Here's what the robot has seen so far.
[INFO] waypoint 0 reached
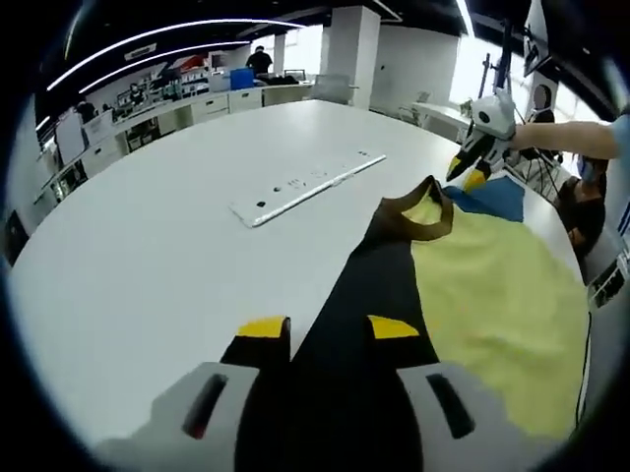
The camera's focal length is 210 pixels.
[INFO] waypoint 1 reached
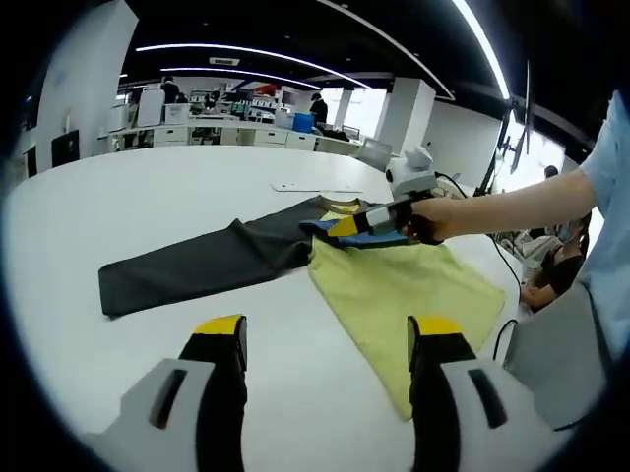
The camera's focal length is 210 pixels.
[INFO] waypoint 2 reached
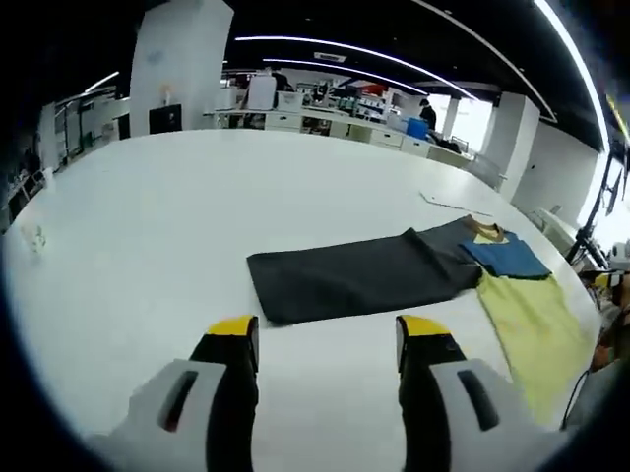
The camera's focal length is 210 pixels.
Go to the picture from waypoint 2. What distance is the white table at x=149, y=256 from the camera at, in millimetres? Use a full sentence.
Relative to the camera, the white table at x=149, y=256 sits at a depth of 183 millimeters.
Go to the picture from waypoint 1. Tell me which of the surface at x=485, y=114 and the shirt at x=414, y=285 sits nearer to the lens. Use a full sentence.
Out of the surface at x=485, y=114 and the shirt at x=414, y=285, closest to the camera is the shirt at x=414, y=285.
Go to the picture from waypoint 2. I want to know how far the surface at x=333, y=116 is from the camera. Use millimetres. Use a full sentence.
The z-distance from the camera to the surface at x=333, y=116 is 2394 millimeters.
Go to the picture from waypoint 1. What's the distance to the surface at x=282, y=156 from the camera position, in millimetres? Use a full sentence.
Relative to the camera, the surface at x=282, y=156 sits at a depth of 844 millimeters.
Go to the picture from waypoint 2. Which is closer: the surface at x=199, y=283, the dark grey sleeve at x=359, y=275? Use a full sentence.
Between the surface at x=199, y=283 and the dark grey sleeve at x=359, y=275, the one more in the foreground is the surface at x=199, y=283.
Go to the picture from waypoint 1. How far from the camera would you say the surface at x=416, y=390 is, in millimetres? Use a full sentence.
From the lens, the surface at x=416, y=390 is about 65 millimeters away.
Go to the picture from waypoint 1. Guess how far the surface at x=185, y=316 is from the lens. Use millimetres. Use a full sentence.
The estimated depth of the surface at x=185, y=316 from the camera is 160 millimeters.
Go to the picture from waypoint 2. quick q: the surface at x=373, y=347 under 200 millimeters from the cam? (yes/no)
Yes
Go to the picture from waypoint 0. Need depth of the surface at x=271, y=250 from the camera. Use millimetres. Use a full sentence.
The picture puts the surface at x=271, y=250 at a depth of 188 millimeters.
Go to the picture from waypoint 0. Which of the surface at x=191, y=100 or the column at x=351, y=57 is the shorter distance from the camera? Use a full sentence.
Weighing the surface at x=191, y=100 against the column at x=351, y=57 for camera distance, the nearer is the surface at x=191, y=100.
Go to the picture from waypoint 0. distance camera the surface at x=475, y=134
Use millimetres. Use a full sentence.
The picture puts the surface at x=475, y=134 at a depth of 270 millimeters.
